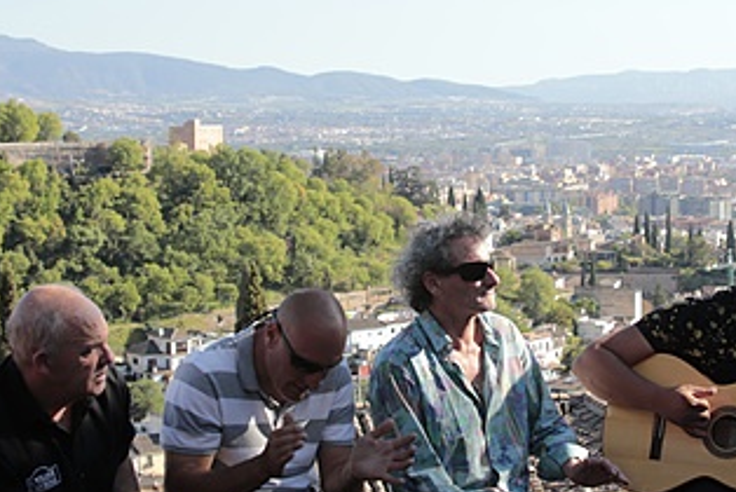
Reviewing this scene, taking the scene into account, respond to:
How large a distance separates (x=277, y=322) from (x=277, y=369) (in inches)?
4.0

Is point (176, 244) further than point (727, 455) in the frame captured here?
Yes

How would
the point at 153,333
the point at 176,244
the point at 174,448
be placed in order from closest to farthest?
the point at 174,448 < the point at 153,333 < the point at 176,244

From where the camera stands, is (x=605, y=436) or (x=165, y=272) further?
(x=165, y=272)

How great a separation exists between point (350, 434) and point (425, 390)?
0.20 metres

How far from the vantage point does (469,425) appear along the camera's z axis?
148 inches

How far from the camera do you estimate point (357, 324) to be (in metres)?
48.6

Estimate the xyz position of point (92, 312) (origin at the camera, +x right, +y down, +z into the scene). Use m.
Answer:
(-0.56, 0.14, 3.36)

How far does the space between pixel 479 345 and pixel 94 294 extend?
165ft

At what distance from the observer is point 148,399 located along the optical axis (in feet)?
137

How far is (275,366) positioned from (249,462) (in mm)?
227

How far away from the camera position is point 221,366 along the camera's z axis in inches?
142

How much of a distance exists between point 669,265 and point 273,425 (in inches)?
2935

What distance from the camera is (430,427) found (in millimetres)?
3752

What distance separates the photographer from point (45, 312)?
3.30 m

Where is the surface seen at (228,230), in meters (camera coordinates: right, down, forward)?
(-5.45, -0.60, 63.96)

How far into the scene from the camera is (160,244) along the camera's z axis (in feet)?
199

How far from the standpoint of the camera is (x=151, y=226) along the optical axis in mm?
61029

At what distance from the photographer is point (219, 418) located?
3.59m

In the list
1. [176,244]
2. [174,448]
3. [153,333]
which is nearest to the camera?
[174,448]

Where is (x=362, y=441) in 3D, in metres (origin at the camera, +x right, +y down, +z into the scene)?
(-0.01, 0.43, 3.59)

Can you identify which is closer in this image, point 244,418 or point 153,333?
point 244,418

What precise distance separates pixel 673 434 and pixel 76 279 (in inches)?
2143
